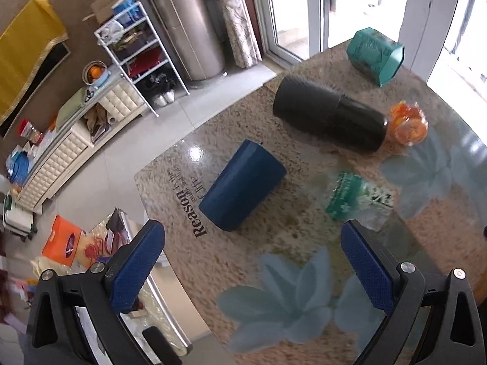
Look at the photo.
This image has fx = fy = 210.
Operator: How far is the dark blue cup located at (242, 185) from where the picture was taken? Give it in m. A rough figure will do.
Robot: around 0.27 m
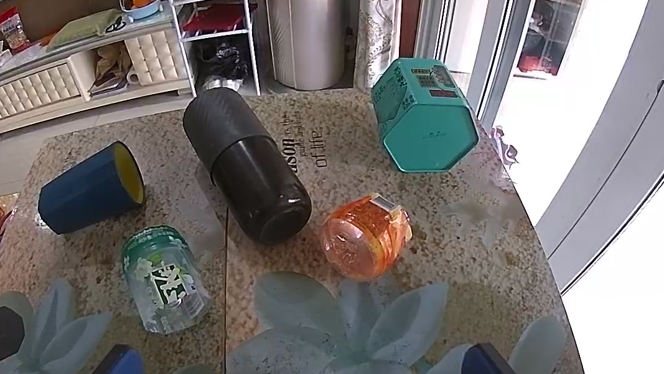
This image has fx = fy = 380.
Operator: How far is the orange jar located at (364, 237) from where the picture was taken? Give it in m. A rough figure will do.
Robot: around 0.30 m
